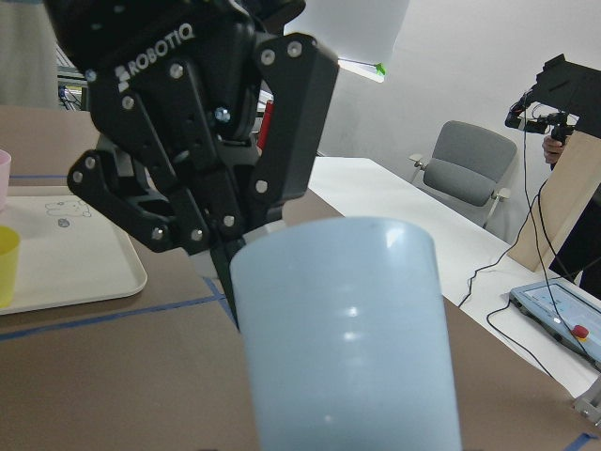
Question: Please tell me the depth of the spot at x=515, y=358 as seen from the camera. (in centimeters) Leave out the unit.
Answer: 68

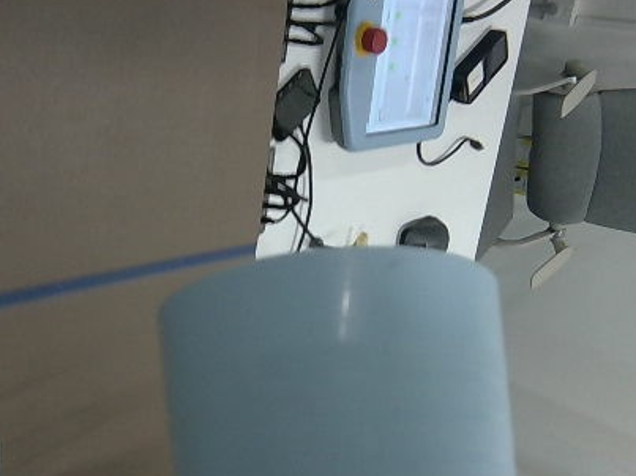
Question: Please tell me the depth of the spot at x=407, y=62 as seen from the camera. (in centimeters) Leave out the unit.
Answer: 85

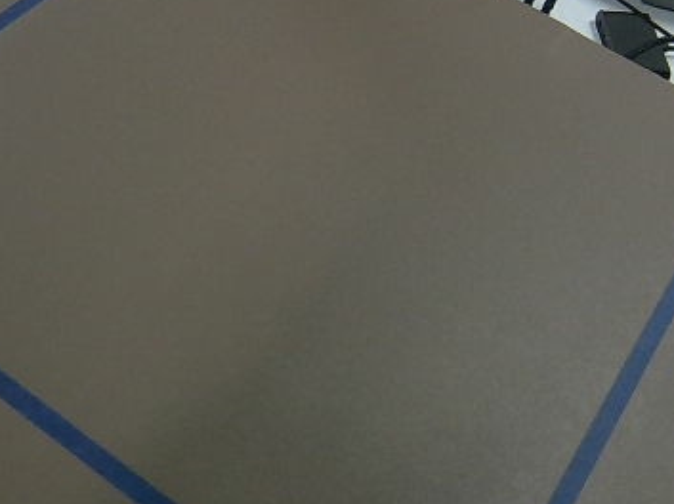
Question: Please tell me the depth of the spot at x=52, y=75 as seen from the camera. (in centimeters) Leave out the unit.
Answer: 49

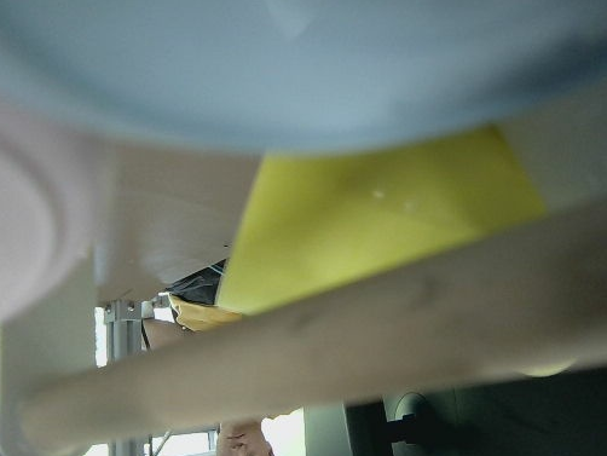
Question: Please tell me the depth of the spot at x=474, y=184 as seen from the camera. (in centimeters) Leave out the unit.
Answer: 12

